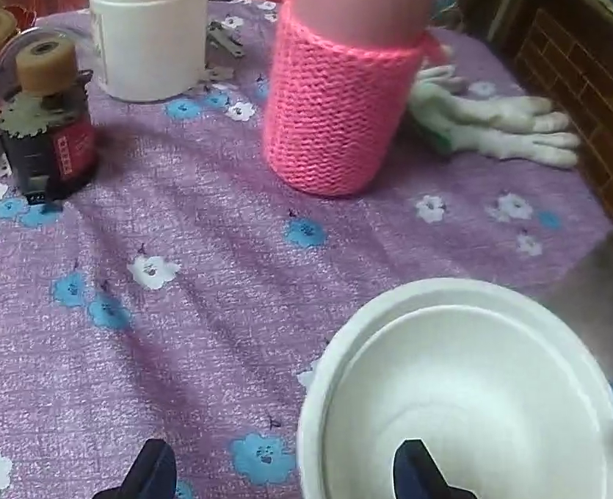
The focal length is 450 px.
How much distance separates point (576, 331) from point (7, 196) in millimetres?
345

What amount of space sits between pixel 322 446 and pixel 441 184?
0.716ft

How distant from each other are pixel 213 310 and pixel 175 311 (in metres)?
0.019

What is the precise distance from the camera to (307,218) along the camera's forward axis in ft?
0.862

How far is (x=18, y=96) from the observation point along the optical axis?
0.743 feet

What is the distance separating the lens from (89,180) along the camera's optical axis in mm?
257

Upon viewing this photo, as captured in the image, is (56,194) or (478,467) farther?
(56,194)

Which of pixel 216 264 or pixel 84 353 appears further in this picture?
pixel 216 264

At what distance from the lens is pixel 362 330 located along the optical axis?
0.166 m

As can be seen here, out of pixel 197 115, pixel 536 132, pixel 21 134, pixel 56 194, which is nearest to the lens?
pixel 21 134

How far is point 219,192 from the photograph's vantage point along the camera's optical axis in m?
0.265

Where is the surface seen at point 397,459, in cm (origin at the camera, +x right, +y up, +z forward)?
(2.4, -5.2, 10.3)

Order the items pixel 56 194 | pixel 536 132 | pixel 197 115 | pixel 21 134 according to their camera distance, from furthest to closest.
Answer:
1. pixel 536 132
2. pixel 197 115
3. pixel 56 194
4. pixel 21 134

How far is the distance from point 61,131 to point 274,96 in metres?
0.120

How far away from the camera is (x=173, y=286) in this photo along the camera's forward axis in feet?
0.721

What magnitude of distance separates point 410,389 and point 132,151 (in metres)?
0.223

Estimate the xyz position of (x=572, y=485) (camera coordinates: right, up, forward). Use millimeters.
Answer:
(125, -101, 160)

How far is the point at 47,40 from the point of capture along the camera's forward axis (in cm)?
20.1

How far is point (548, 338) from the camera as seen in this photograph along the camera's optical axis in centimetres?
18.7

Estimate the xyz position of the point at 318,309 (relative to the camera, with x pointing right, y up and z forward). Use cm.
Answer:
(0.6, -3.0, 22.7)

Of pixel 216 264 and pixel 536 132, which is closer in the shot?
pixel 216 264

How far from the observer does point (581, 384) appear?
0.175m
